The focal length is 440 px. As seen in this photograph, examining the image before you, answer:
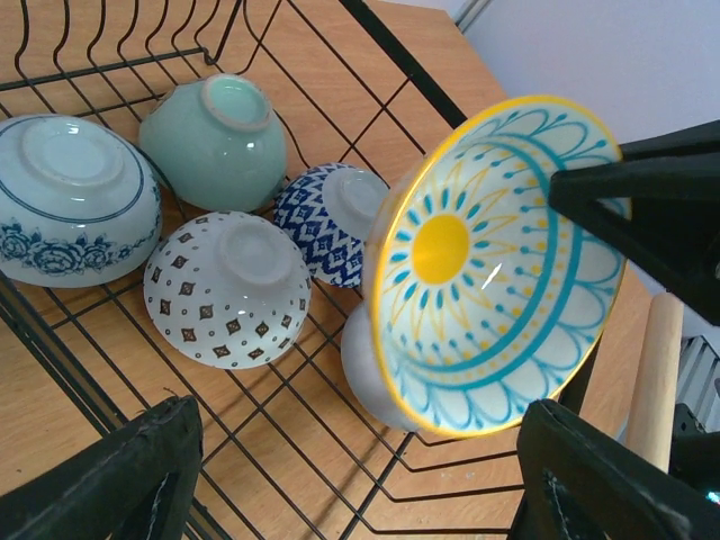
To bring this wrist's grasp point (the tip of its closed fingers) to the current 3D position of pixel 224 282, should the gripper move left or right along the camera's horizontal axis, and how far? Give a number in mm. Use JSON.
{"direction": "left", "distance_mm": 81}

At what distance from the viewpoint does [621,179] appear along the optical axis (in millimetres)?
155

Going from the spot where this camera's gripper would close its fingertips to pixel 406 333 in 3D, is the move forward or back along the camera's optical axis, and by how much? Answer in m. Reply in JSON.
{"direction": "forward", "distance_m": 0.092}

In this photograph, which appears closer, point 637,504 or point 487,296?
point 637,504

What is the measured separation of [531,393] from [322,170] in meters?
0.248

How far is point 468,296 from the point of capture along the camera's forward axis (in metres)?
0.201

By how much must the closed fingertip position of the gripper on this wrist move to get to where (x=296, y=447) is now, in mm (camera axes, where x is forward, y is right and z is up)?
(216, -43, -94)

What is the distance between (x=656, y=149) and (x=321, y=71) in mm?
452

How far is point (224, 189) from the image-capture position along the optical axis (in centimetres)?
33.3

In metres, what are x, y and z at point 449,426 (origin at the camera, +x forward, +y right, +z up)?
(0.159, 0.034, -0.058)

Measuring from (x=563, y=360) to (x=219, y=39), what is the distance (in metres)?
0.459

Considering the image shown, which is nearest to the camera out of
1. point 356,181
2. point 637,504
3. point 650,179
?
point 637,504

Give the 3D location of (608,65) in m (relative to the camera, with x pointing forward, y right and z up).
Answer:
(0.715, 0.413, 0.329)

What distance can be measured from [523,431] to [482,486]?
336 millimetres

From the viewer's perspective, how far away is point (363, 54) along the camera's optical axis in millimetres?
605

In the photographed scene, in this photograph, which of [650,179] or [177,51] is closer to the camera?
[650,179]

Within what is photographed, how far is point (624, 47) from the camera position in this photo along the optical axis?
693 mm

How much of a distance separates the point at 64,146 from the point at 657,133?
799 mm

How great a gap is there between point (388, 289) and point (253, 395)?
0.591ft

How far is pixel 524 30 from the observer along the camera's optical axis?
2.594 feet

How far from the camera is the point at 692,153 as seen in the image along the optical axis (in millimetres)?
154

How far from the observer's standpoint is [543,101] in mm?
145

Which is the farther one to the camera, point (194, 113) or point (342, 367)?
point (342, 367)

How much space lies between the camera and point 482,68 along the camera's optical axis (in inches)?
31.22

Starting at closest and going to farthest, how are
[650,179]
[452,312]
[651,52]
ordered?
[650,179]
[452,312]
[651,52]

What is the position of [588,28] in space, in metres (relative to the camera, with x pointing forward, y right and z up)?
(0.720, 0.384, 0.393)

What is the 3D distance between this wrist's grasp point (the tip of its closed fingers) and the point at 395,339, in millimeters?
88
